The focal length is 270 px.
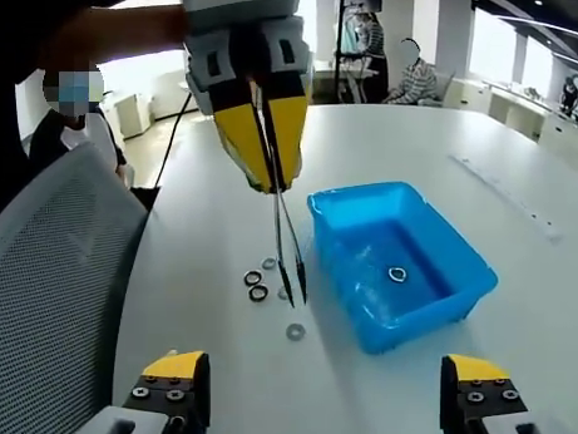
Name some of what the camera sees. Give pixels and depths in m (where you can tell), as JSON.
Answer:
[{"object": "grey mesh chair", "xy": [33, 307]}, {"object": "tweezers", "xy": [301, 279]}, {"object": "container", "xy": [458, 295], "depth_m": 0.154}, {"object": "washers", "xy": [258, 290], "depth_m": 0.243}]

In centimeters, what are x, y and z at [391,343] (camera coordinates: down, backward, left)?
(9.2, -16.6, -7.3)

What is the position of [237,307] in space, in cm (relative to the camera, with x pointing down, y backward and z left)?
(8.1, -22.7, 4.8)

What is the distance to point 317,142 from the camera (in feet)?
1.76

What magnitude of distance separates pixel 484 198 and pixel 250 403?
429 millimetres

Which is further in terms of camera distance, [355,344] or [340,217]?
[340,217]

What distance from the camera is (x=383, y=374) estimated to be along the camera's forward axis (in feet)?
0.54

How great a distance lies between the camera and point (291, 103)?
0.425 ft

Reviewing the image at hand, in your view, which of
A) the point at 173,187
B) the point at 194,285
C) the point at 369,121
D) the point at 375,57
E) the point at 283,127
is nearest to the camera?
the point at 283,127

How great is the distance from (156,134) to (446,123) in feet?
12.22

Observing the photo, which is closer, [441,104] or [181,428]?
[181,428]

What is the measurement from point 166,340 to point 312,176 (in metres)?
0.32

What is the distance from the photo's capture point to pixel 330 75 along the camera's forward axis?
6.651 ft

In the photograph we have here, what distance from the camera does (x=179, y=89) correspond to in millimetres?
3758

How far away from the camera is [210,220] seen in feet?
1.12

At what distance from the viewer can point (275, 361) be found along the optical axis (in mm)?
183

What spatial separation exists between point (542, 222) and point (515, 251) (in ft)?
0.44

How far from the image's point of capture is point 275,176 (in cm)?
12.6
